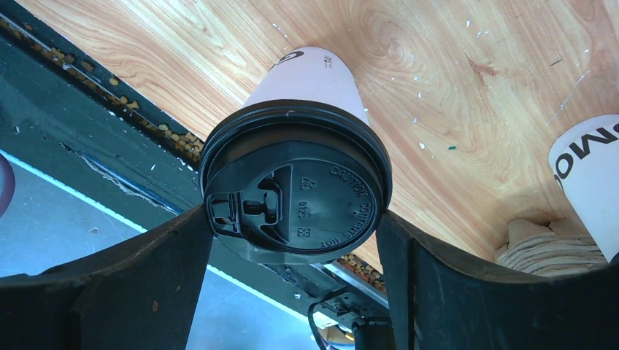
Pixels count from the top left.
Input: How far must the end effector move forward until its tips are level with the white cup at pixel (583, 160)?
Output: approx. 7 centimetres
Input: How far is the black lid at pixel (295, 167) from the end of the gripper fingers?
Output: approx. 4 centimetres
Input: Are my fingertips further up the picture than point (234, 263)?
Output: yes
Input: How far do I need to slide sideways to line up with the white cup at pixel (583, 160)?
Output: right by 20 centimetres
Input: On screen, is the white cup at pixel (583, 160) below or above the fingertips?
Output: above
